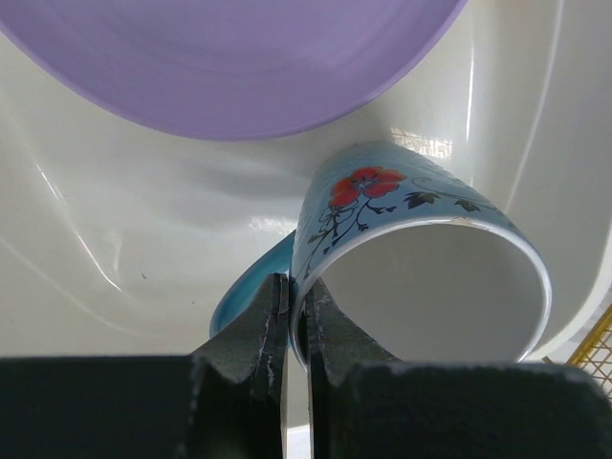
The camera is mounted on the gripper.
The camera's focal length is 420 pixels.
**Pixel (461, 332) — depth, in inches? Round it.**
6 in

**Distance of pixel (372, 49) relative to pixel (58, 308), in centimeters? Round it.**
20 cm

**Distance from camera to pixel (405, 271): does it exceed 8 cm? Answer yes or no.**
yes

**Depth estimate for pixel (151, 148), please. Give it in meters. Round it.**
0.21 m

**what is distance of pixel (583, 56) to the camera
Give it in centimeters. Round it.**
16 cm

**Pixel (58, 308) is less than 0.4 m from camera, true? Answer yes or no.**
yes

